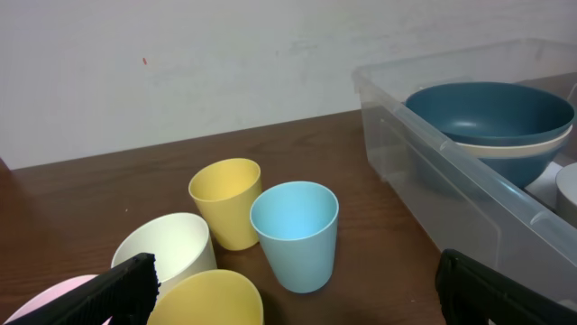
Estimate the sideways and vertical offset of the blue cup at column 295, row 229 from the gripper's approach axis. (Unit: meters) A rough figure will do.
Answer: right: 0.01; down: 0.12
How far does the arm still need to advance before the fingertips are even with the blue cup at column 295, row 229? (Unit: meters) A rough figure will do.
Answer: 0.17
